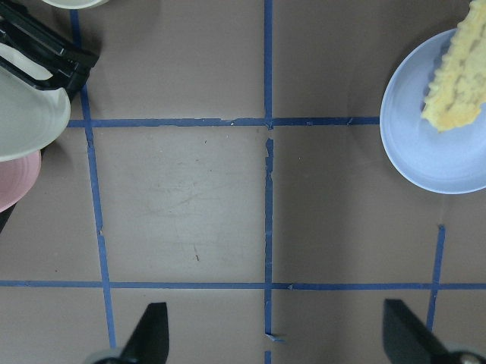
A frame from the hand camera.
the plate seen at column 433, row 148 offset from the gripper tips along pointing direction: 0.308 m
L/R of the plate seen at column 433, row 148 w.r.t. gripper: Right
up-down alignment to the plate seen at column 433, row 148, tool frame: Up by 0.071 m
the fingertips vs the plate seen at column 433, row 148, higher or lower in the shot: Lower
